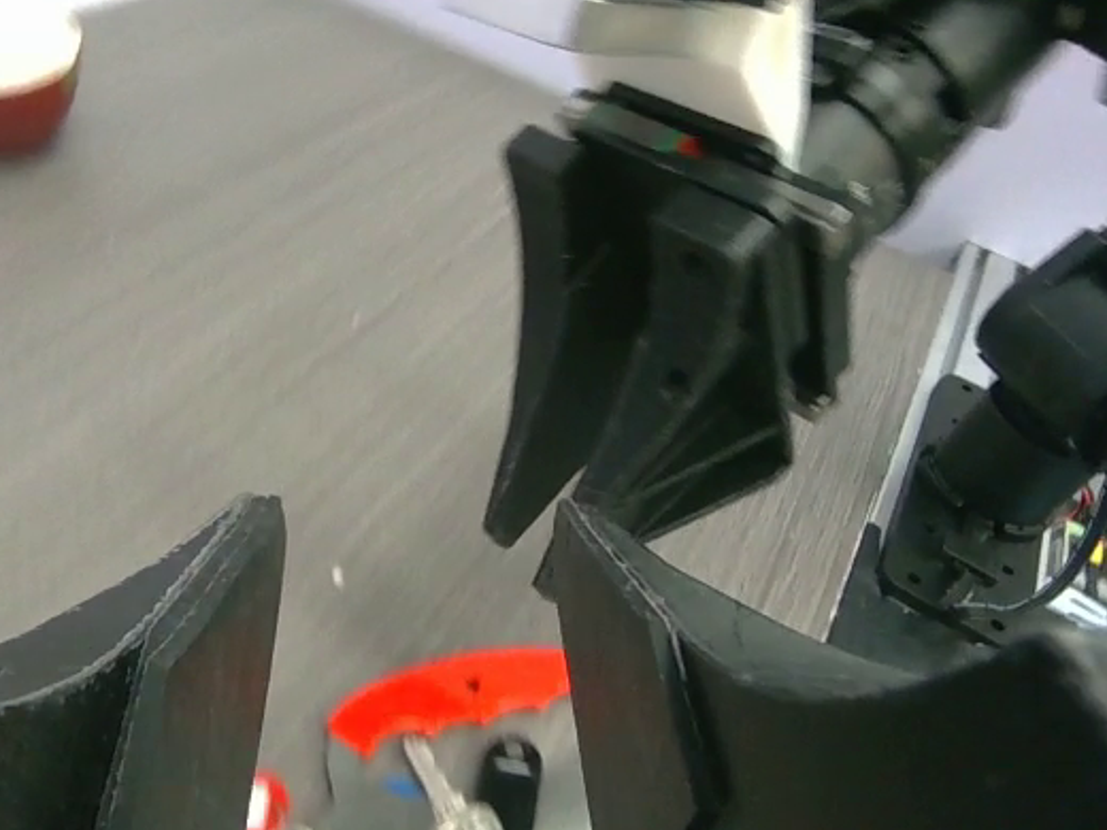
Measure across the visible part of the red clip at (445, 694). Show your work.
Actual size ≈ 2.8 cm
Opposite edges: (434, 658), (455, 727)
Apparent size = √((455 − 434)² + (727 − 658)²) = 72 px
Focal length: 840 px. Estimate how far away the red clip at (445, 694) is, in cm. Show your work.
Depth = focal length × actual size / apparent size = 840 × 2.8 / 72 = 32.7 cm
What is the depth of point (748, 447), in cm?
22.7
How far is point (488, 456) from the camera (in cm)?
41.5
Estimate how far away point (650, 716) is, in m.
0.088
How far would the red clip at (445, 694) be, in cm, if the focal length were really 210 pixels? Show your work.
Depth = focal length × actual size / apparent size = 210 × 2.8 / 72 = 8.2 cm
